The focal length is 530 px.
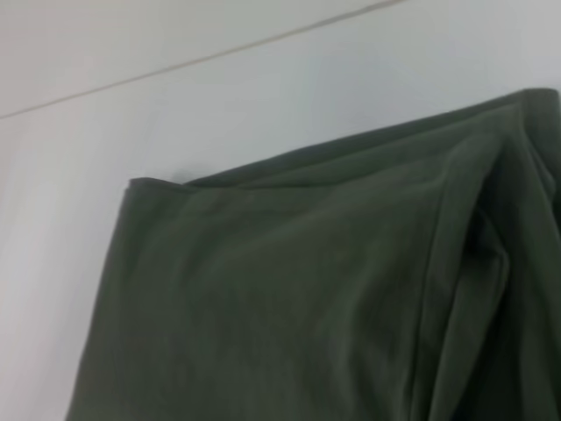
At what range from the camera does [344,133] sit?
0.999 feet

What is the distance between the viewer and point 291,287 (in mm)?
287

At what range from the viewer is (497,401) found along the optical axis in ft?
0.701

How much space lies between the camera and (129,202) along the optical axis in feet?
1.295

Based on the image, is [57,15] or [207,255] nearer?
[207,255]

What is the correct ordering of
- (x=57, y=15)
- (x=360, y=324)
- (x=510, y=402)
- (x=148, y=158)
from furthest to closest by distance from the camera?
(x=57, y=15)
(x=148, y=158)
(x=360, y=324)
(x=510, y=402)

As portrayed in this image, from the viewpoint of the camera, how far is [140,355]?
1.089ft

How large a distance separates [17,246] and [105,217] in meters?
0.114

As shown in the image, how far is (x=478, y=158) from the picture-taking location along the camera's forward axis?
0.822ft

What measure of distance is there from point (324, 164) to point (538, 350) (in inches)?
5.73

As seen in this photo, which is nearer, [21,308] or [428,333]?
[428,333]

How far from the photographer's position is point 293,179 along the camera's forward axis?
313mm

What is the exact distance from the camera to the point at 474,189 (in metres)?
0.247

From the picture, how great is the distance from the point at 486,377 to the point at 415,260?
0.193 ft

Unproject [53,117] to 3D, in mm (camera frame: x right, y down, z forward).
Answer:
(-223, -91, 513)

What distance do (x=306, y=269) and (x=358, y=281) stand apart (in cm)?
3.3

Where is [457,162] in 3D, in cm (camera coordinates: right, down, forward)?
(8.2, -2.4, 25.7)

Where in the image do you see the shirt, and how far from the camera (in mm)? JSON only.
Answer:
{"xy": [289, 307], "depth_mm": 283}
